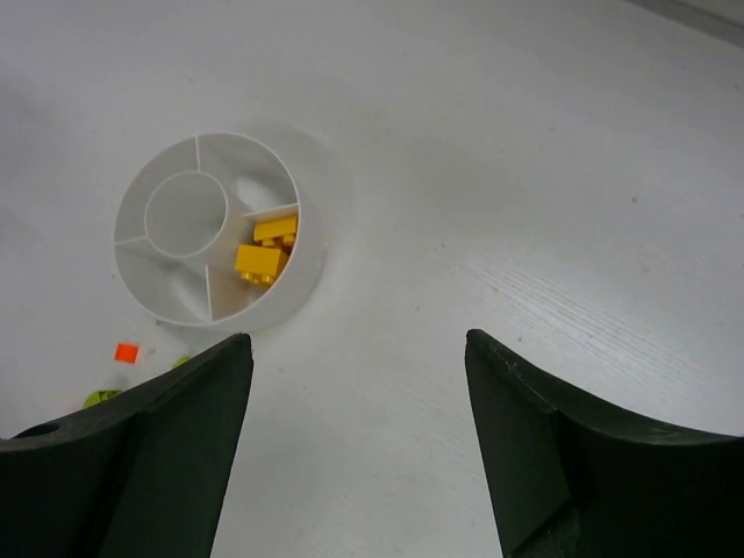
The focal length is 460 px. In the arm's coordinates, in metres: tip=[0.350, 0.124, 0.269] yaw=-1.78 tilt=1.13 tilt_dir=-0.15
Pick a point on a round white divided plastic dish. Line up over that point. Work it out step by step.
Round white divided plastic dish: at (192, 206)
Going straight down, the gripper lands at: (408, 378)
Error right in the image: about -0.148 m
Error up in the image: about 0.122 m
Image right, in the arm's axes = (cos(yaw), sin(yaw)) = (cos(-1.78), sin(-1.78)) = (-0.208, -0.978)
Image up, in the arm's axes = (-sin(yaw), cos(yaw)) = (0.978, -0.208)
Move = error right * image right + error up * image up = -0.148 * (-0.208, -0.978) + 0.122 * (0.978, -0.208) = (0.150, 0.119) m
New position = tip + move = (0.350, 0.124) + (0.150, 0.119) = (0.500, 0.243) m
Distance to move = sqrt(0.150^2 + 0.119^2) = 0.191 m
Lined up already (within 0.02 m)? 0.191 >= 0.02, so no
